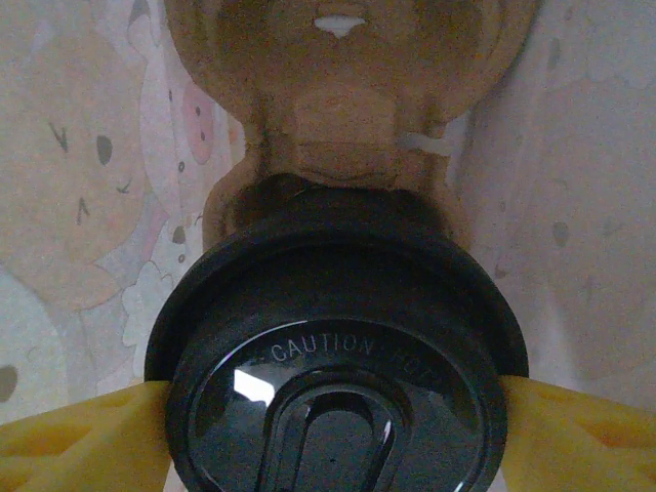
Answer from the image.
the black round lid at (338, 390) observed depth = 7.4cm.
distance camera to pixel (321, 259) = 8.3cm.
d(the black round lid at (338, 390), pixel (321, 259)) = 2.6cm.
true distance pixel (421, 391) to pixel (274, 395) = 2.8cm.
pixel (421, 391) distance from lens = 7.6cm.
